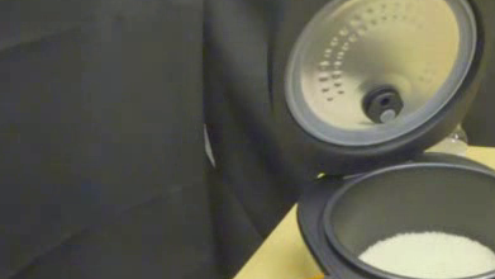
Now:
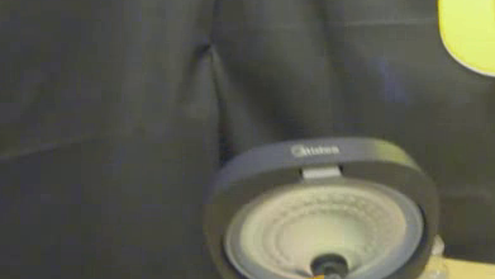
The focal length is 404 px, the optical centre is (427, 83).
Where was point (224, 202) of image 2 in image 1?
[307, 0]
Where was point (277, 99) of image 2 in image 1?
out of view
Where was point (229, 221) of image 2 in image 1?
[304, 27]
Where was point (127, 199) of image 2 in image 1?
[108, 97]
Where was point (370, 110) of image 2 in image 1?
out of view
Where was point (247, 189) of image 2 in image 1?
out of view
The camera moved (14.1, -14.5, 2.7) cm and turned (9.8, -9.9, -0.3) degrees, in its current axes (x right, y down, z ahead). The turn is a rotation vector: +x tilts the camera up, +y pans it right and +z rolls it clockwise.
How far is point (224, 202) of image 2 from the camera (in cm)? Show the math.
In image 1: (307, 0)
Lens distortion: too large to triangulate
Depth ≈ 32.0 cm
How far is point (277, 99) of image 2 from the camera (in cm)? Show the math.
In image 1: out of view, so can't triangulate
Depth ≈ 90.0 cm
